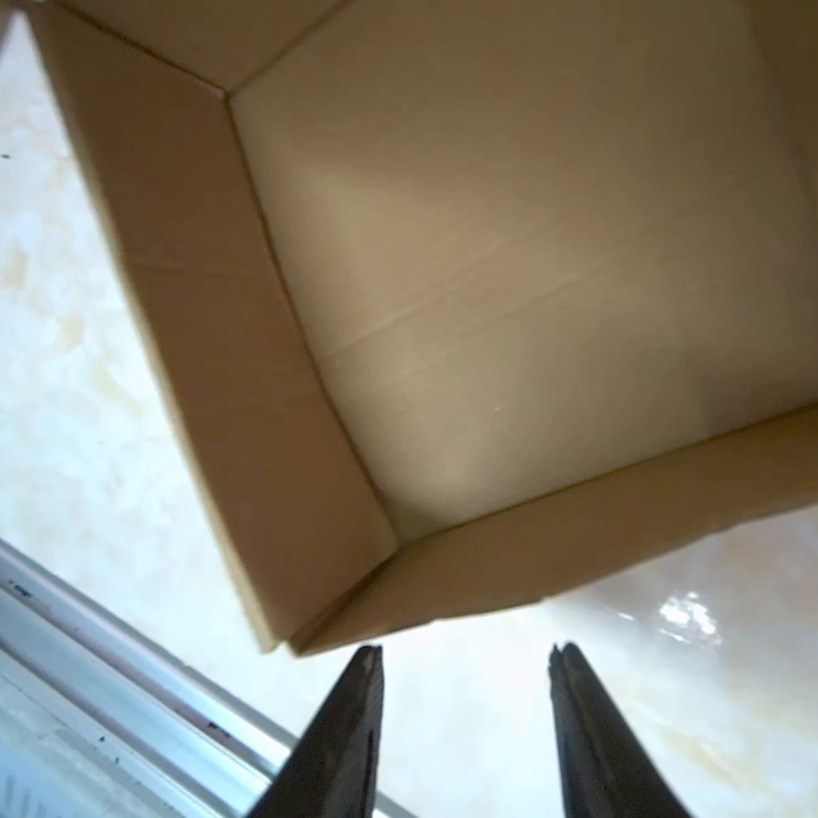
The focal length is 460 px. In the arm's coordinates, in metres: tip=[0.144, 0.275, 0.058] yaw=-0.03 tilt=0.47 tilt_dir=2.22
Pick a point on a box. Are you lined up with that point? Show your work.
Box: at (579, 282)
Going straight down, the gripper lands at: (507, 569)
Gap right in the image: about 0.020 m
Gap up in the image: about 0.079 m
Image right, in the arm's axes = (cos(yaw), sin(yaw)) = (cos(-0.03), sin(-0.03)) = (1.000, -0.030)
Image up, in the arm's axes = (-sin(yaw), cos(yaw)) = (0.030, 1.000)
Move = gap right * image right + gap up * image up = 0.020 * (1.000, -0.030) + 0.079 * (0.030, 1.000) = (0.022, 0.078) m
Target = tip + move = (0.144, 0.275) + (0.022, 0.078) = (0.166, 0.353) m
Distance to move = sqrt(0.022^2 + 0.078^2) = 0.081 m
Lined up (within 0.02 m)? 0.081 >= 0.02, so no
